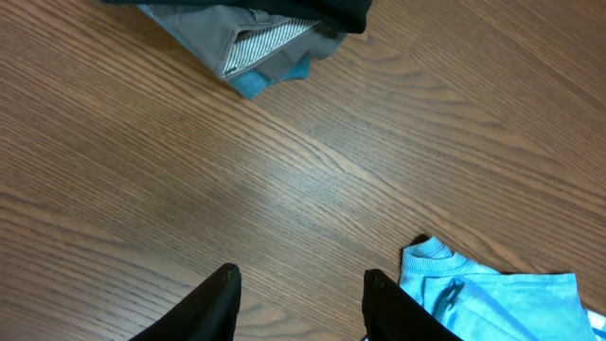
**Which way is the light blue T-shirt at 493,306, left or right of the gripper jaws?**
right

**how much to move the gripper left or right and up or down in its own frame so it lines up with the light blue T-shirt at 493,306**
right 20.3 cm / down 20.1 cm

